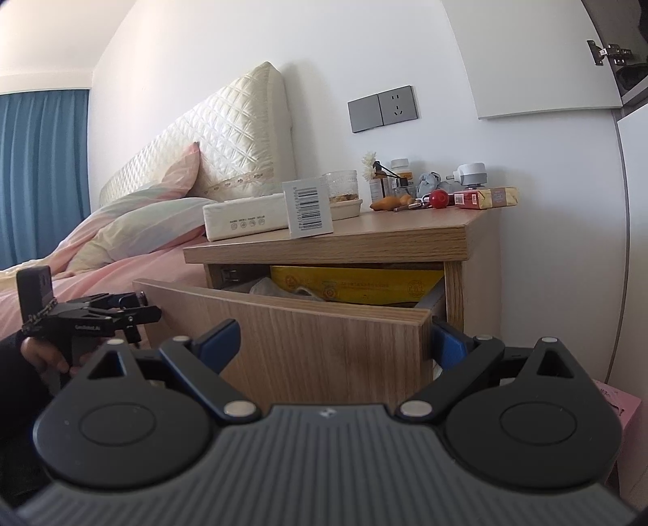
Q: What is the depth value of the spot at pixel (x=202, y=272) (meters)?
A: 0.535 m
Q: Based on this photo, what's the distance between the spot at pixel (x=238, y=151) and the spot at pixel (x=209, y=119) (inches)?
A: 7.8 in
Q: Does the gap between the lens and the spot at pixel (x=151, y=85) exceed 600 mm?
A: Yes
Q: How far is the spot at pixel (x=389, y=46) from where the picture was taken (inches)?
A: 23.9 in
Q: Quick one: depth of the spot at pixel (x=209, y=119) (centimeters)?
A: 82.1 cm
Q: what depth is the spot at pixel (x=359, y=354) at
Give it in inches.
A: 5.1 in
